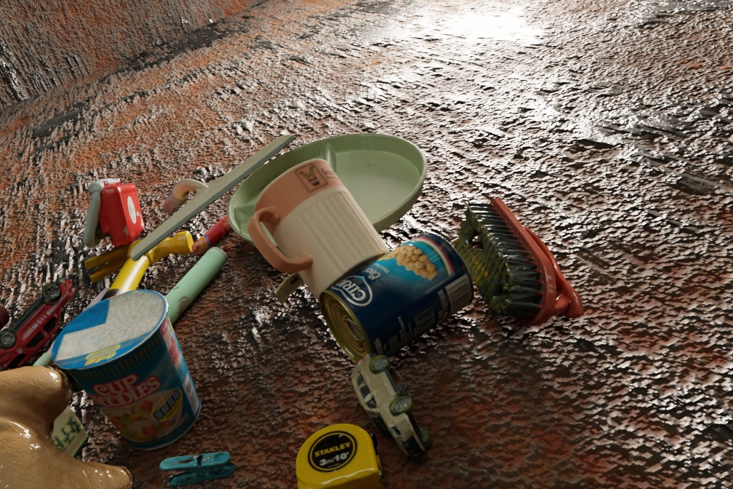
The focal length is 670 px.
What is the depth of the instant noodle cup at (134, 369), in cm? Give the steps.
Opposite edges: (101, 300), (150, 450)
True size ~ 13.2 cm
Size in the image = sqrt((150 - 101)**2 + (450 - 300)**2) = 158 px
Depth = focal length * true size / size in the image = 670 * 13.2 / 158 = 56.0 cm
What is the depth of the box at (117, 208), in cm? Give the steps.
Opposite edges: (115, 178), (115, 246)
True size ~ 9.0 cm
Size in the image = 246 - 178 = 68 px
Depth = focal length * true size / size in the image = 670 * 9.0 / 68 = 88.7 cm
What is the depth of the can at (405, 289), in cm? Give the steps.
Opposite edges: (333, 336), (462, 260)
True size ~ 12.6 cm
Size in the image = sqrt((462 - 333)**2 + (336 - 260)**2) = 150 px
Depth = focal length * true size / size in the image = 670 * 12.6 / 150 = 56.3 cm
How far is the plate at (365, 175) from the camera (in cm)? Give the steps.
Opposite edges: (232, 194), (425, 177)
True size ~ 21.6 cm
Size in the image = sqrt((425 - 232)**2 + (194 - 177)**2) = 194 px
Depth = focal length * true size / size in the image = 670 * 21.6 / 194 = 74.6 cm
